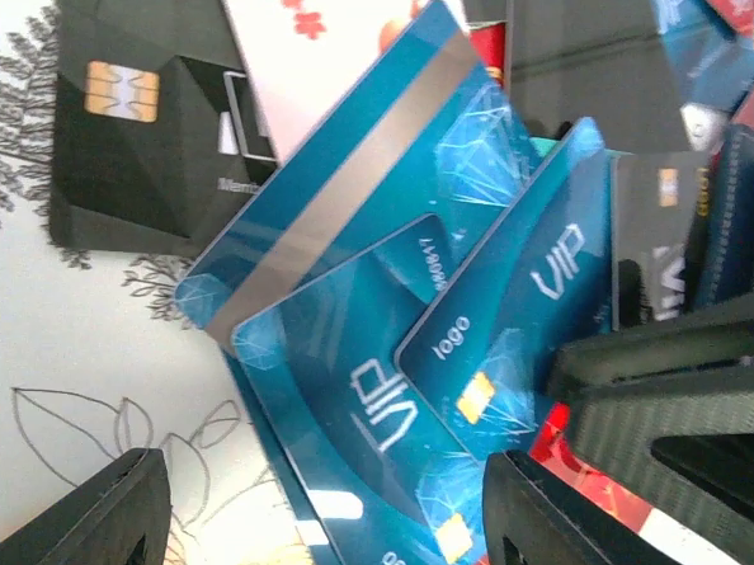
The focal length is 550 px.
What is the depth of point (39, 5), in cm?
8.6
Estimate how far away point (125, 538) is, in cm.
7.6
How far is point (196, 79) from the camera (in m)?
0.098
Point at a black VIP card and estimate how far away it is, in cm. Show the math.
Pixel: (164, 160)
Edges: (55, 112), (261, 118)
Span in pixels = √((261 − 55)² + (118 − 112)²) = 206 px
Physical span ≈ 3.5 cm
Distance = focal length × physical span / span in pixels = 550 × 3.5 / 206 = 9.3 cm
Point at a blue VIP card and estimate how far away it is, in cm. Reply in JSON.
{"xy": [523, 301], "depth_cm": 13.7}
